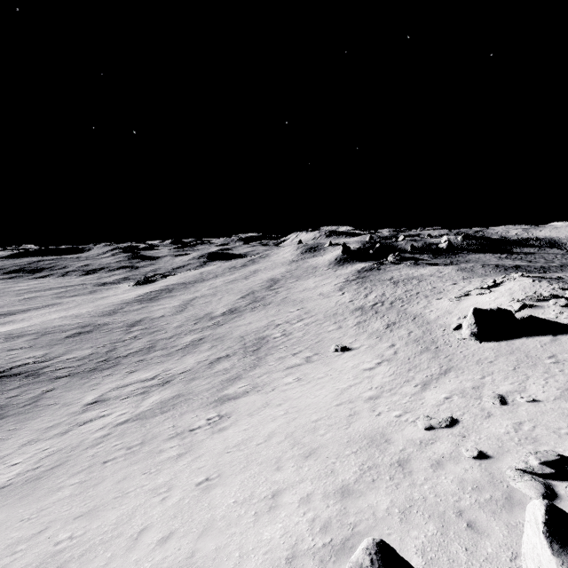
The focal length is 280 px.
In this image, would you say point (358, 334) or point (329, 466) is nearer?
point (329, 466)

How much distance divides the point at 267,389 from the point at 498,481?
1375 cm

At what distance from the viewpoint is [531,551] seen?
3.79 meters

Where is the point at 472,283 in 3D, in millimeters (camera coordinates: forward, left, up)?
(36656, -24342, 57)

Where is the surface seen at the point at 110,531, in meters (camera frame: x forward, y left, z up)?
(9.04, 5.52, -7.87)

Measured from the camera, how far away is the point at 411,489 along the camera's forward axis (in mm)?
7965

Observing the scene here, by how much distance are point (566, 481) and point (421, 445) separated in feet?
12.3

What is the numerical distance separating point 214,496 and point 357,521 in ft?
16.1

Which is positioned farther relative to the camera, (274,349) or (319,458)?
(274,349)

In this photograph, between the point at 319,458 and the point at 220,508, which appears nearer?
the point at 220,508

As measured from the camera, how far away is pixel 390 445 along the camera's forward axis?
10.3m

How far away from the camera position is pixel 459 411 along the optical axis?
11.7 meters

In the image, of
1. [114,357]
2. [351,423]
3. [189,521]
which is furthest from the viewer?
[114,357]

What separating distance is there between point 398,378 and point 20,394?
31.0 m

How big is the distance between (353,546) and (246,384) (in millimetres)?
15224

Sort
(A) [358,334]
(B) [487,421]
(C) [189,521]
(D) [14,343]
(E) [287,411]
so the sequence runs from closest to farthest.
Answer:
(C) [189,521], (B) [487,421], (E) [287,411], (A) [358,334], (D) [14,343]

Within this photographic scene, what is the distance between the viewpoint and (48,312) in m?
71.8

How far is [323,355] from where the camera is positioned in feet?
79.9

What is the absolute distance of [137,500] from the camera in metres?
10.3

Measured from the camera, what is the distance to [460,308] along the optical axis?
86.2ft

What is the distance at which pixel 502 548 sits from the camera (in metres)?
5.77

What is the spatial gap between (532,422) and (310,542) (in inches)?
341

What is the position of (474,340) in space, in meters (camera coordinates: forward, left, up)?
(19.58, -13.12, -3.89)
